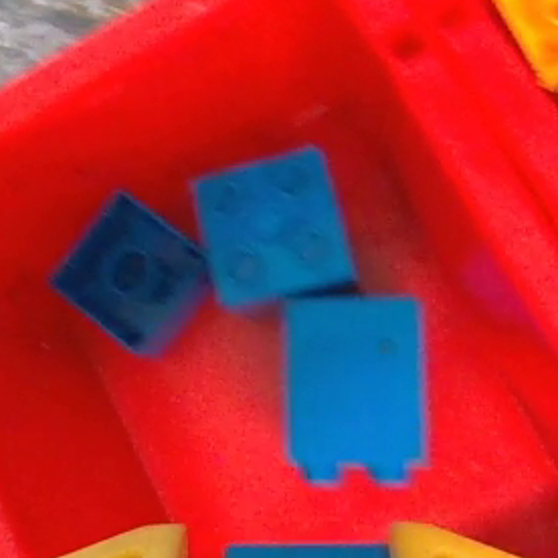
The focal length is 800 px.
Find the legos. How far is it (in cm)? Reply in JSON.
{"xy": [273, 223], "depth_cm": 18.2}
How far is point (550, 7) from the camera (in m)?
0.196
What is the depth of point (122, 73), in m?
0.157
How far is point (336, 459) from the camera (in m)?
0.180
